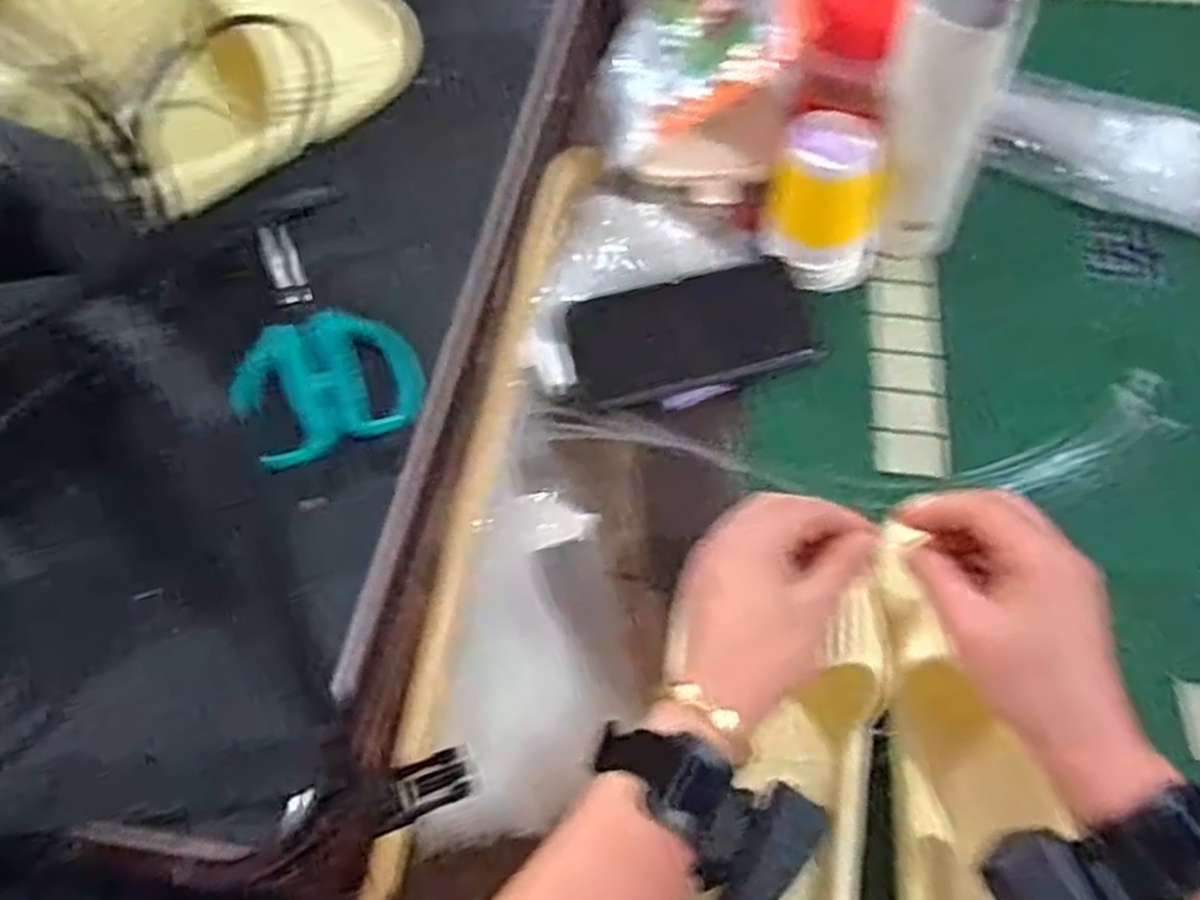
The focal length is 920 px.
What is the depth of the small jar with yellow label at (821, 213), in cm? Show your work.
Edges: (840, 111), (806, 290)
Actual span ≈ 12.2 cm
Apparent span = sqrt((840 - 806)^2 + (290 - 111)^2) = 182 px
Depth = focal length * actual span / apparent span = 920 * 12.2 / 182 = 61.7 cm
